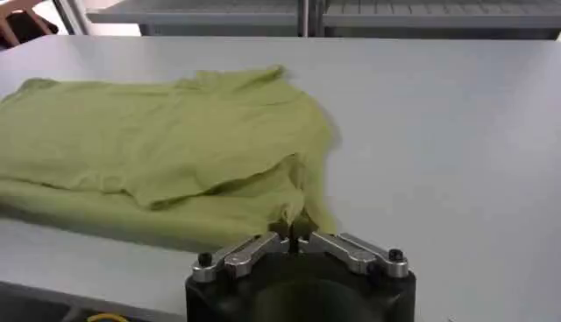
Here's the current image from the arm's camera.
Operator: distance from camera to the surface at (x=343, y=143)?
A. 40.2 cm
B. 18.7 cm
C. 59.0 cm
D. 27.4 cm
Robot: A
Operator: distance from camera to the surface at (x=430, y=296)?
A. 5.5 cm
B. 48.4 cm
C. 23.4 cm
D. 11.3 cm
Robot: C
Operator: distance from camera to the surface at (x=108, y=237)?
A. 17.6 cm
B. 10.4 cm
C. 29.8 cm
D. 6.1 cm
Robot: C
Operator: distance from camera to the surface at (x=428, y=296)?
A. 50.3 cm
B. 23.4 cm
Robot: B
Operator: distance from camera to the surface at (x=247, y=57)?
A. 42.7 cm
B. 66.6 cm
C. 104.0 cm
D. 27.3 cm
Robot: B
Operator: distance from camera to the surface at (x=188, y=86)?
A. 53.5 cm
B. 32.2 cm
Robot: A
